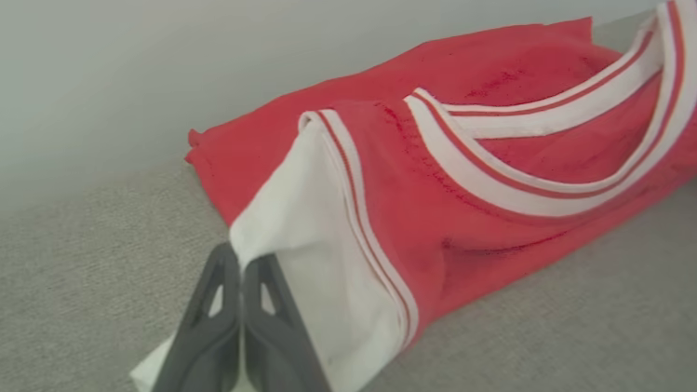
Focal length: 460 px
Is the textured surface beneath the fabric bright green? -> No, it is grey.
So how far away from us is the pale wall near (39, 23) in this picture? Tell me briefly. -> Close to 32.8cm.
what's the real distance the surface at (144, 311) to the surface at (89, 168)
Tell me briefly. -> Best guess: 29.3cm.
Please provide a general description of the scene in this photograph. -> A red and white garment with striped trim lies on a grey, textured surface in front of a pale, plain background. A dark two-fingered gripper extends from the bottom of the view and is positioned at a white portion of the fabric. The image appears slightly hazy.
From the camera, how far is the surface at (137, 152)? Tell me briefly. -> Somewhere near 44.2cm.
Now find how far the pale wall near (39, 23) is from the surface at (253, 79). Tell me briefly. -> Approximately 20.0cm.
